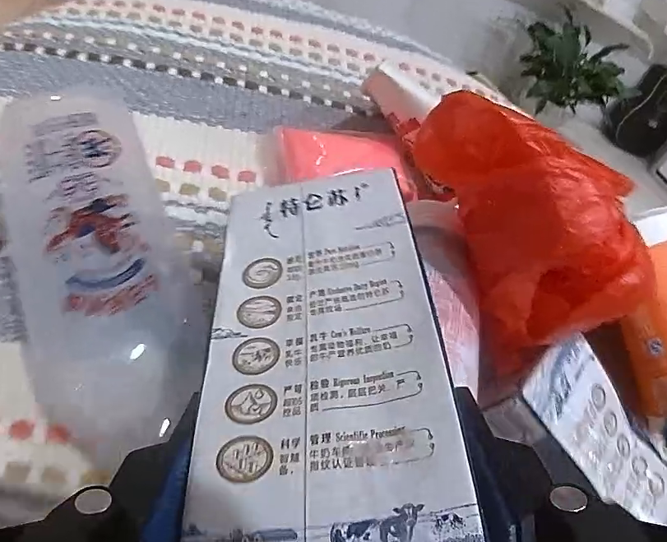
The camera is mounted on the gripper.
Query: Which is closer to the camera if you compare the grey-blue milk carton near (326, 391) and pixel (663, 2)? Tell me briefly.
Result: The closer one is the grey-blue milk carton near (326, 391).
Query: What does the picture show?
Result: A gripper is at a printed carton with Chinese text and a cow picture, among a translucent bottle, a red plastic bag and other items on a patterned striped cloth, with a green plant behind.
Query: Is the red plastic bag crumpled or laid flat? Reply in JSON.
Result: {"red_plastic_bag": "crumpled"}
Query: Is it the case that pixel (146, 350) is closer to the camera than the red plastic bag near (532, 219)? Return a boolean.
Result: True
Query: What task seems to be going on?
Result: Picking up a milk carton
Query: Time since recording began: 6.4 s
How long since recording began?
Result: It has been 6.4 seconds since recording began.
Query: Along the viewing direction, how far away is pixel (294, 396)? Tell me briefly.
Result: Roughly 0.104 m.
